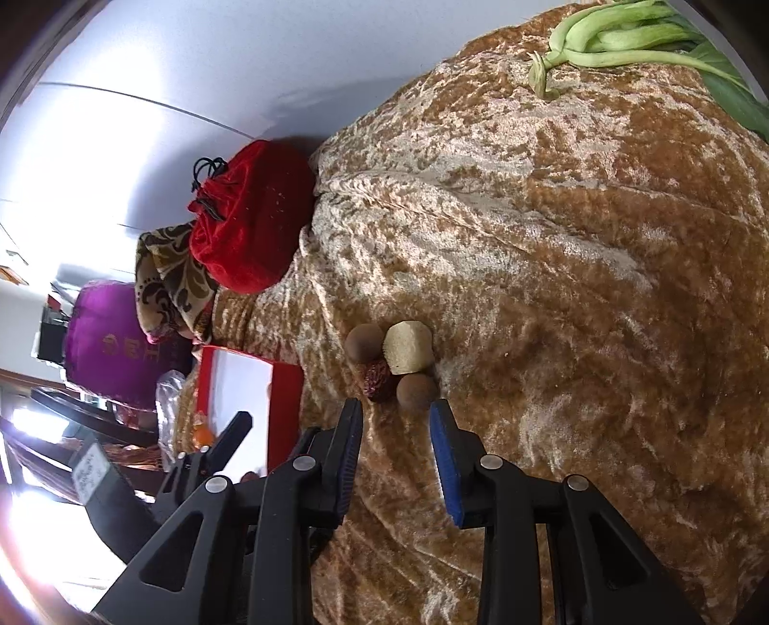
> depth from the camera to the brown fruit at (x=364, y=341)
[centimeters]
17.5 centimeters.
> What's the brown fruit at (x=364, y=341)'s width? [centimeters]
2.4 centimeters.
